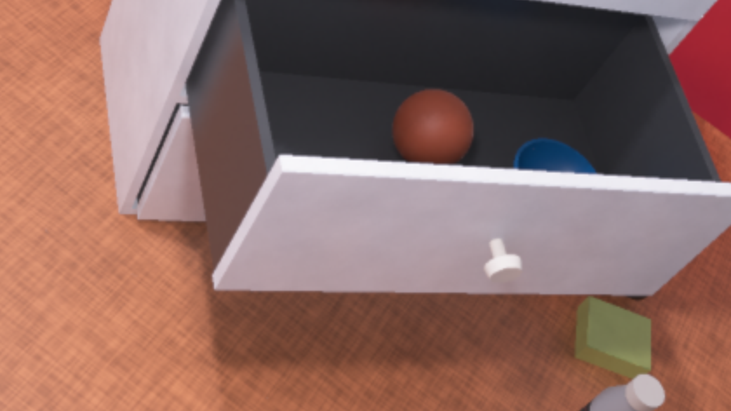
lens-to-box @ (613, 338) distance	1202 mm
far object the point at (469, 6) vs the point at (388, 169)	the point at (469, 6)
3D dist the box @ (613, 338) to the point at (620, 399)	169 mm
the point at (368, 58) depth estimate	1025 mm
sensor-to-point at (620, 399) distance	1039 mm
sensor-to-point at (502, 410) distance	1136 mm
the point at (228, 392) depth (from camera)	1038 mm
